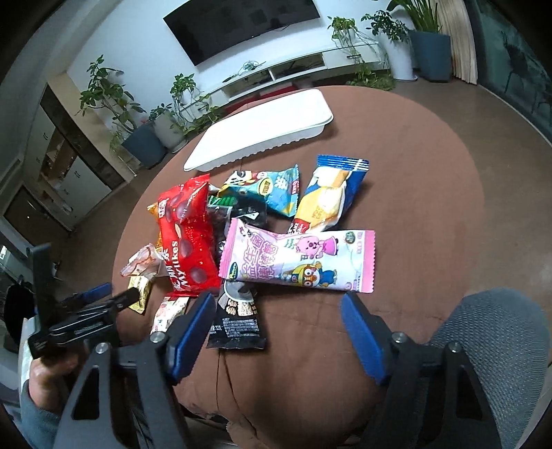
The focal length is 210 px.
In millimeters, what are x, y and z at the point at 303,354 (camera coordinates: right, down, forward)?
(19, 83, 137)

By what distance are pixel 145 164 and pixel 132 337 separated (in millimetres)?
2840

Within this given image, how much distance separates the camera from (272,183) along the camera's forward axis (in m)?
0.222

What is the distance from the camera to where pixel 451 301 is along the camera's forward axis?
0.111 metres

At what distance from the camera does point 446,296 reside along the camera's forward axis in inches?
4.54

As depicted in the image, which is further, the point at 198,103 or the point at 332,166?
the point at 198,103

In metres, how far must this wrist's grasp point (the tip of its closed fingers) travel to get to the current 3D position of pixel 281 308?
0.042

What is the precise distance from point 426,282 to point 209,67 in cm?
260.5

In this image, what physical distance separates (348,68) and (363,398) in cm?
239.5

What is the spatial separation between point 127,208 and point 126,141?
894mm

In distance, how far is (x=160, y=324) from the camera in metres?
0.185

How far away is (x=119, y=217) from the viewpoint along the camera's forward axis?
6.545 feet

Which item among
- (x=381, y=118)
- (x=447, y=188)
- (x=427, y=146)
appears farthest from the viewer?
(x=381, y=118)

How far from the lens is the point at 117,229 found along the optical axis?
1.843 metres

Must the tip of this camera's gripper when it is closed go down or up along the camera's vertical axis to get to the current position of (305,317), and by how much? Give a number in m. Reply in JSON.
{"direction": "down", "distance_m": 0.023}

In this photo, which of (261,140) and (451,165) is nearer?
(451,165)

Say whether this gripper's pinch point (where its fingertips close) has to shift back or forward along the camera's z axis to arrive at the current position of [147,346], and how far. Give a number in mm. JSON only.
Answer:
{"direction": "back", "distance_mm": 66}

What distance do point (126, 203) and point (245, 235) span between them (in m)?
2.720

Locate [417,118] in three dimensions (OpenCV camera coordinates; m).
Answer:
(0.222, -0.191, 0.240)

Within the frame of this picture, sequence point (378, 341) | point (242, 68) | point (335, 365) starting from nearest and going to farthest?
point (378, 341), point (335, 365), point (242, 68)

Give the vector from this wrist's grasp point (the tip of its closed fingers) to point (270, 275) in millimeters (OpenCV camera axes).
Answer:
(-6, -11, 22)

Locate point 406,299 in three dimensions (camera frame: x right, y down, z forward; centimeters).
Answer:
(9.4, 4.4, 12.9)

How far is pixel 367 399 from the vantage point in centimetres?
10.1

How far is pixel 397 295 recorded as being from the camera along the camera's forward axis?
13.4 centimetres

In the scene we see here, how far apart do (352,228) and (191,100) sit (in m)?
2.463

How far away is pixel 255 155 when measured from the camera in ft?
1.097

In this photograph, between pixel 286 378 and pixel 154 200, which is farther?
pixel 154 200
